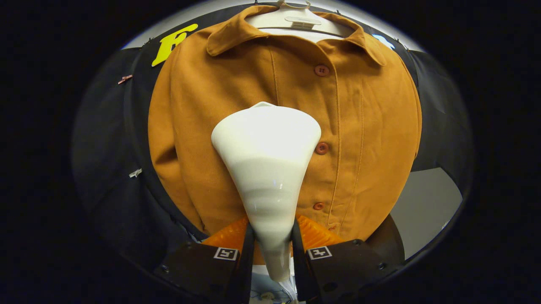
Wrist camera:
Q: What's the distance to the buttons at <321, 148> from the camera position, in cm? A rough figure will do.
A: 14 centimetres.
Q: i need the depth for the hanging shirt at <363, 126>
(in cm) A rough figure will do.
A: 13 centimetres.
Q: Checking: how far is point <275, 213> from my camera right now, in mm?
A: 106 millimetres.
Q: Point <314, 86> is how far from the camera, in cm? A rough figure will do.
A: 11 centimetres.
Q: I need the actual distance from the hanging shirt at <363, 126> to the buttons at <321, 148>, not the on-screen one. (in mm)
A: 60 millimetres.
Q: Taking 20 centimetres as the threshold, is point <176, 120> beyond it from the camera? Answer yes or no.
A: No.
